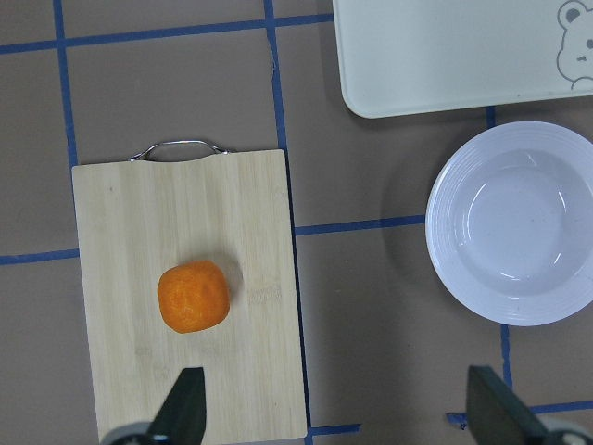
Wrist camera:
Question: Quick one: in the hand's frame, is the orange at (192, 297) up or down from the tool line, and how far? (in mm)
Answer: Down 44 mm.

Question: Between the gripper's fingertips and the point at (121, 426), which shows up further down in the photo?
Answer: The point at (121, 426).

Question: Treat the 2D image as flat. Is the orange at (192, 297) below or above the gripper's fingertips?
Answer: Above.

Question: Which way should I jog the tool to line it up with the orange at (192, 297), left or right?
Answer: Left.

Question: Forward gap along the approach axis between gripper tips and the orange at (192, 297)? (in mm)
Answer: Approximately 267 mm.

